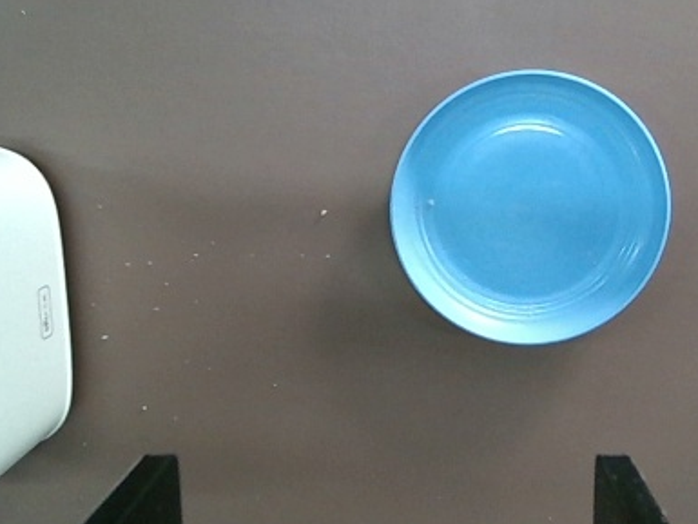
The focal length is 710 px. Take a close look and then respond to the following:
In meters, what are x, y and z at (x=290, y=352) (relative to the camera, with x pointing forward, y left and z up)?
(0.560, 0.043, -0.069)

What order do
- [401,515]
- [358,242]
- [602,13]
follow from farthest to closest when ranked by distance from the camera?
1. [401,515]
2. [358,242]
3. [602,13]

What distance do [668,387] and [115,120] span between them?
46.5 centimetres

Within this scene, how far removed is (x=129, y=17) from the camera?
51.2 cm

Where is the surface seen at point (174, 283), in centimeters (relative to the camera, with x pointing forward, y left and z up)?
(55.7, 13.1, -1.5)

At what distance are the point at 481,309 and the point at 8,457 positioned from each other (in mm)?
337

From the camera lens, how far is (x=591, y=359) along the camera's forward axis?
0.532m

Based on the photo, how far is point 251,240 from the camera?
21.32 inches

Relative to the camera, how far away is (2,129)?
544mm

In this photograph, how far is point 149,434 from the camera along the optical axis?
0.591m

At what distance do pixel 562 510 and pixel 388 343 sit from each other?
0.649 feet

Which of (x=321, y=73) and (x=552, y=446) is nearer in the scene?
(x=321, y=73)

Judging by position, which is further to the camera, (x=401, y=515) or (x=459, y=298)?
(x=401, y=515)

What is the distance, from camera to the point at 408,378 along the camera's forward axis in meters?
0.553

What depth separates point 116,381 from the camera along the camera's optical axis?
1.914 feet

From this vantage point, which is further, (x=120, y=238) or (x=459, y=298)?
(x=120, y=238)

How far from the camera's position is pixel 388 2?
0.486m

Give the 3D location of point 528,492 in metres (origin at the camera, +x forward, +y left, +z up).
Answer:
(0.565, -0.144, -0.184)

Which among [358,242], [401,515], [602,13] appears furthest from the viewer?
[401,515]

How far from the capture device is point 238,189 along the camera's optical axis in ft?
1.749

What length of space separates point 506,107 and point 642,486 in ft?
1.273

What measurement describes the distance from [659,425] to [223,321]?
1.144ft

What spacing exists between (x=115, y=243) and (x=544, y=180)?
0.326 metres
